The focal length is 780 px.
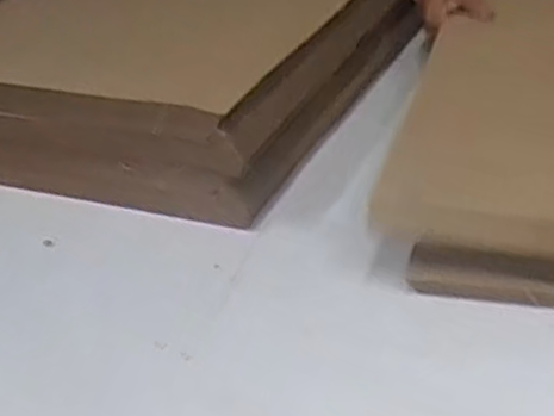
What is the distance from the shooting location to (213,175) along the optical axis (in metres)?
0.728

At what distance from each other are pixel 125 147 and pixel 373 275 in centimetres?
27.0

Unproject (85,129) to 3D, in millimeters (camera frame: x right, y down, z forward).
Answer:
(-183, -76, 767)

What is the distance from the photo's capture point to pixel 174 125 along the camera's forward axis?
28.18 inches

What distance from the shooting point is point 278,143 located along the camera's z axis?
0.773 metres

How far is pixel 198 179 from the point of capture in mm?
738

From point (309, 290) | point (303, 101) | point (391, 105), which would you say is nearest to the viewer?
point (309, 290)

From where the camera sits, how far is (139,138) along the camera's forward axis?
745 millimetres

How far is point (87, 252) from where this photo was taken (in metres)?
0.739

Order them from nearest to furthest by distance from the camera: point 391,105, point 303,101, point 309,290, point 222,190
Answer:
point 309,290 < point 222,190 < point 303,101 < point 391,105

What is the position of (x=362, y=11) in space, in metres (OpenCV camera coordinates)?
(0.100, -0.229, 0.902)

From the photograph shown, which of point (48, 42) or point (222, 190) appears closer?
point (222, 190)

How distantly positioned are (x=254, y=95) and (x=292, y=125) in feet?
0.235

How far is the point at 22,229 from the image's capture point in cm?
78.3

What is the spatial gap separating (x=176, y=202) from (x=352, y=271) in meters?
0.194

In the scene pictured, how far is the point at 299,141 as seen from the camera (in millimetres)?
815

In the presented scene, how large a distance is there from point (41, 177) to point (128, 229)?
0.397 feet

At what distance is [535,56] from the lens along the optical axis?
2.573 ft

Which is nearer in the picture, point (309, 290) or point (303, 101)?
point (309, 290)

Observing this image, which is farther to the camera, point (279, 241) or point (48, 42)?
point (48, 42)

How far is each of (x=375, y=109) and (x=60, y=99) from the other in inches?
14.11

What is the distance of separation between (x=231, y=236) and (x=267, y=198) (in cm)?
5.3

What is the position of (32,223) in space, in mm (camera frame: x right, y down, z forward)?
(-237, 15, 790)
